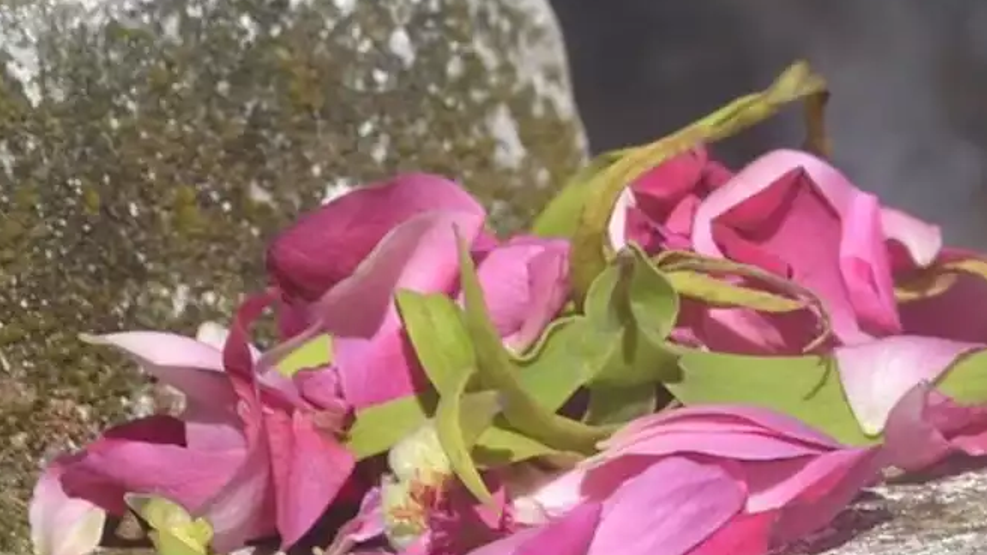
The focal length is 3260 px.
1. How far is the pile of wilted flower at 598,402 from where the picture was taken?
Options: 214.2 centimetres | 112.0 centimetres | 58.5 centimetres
58.5 centimetres
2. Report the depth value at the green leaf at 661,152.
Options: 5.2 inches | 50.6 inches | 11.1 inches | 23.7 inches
23.7 inches
